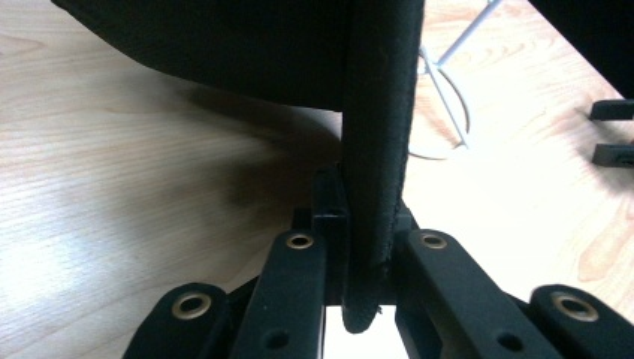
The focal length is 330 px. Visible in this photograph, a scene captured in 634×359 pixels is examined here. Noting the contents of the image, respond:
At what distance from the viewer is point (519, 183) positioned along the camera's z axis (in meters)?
0.273

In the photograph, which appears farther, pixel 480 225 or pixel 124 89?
pixel 480 225

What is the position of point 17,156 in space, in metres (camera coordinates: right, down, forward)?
(-0.136, -0.011, 0.146)

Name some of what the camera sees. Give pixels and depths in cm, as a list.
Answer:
- brim (379, 135): 6.6 cm

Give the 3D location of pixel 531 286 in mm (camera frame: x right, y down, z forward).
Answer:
(146, 73, 220)

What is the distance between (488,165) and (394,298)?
0.735 ft

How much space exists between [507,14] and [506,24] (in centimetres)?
3.5

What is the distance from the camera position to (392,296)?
0.085 metres

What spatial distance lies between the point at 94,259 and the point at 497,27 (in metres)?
0.492

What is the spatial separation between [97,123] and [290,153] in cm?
10.4

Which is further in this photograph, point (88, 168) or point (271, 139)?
point (271, 139)

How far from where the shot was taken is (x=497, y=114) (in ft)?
1.030

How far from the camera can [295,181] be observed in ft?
0.638

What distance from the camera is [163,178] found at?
0.543 ft

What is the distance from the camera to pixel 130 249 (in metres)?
0.145

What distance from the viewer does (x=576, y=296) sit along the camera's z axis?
0.195 feet

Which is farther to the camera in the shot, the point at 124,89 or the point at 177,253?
the point at 124,89

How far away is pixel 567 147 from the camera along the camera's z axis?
13.21 inches
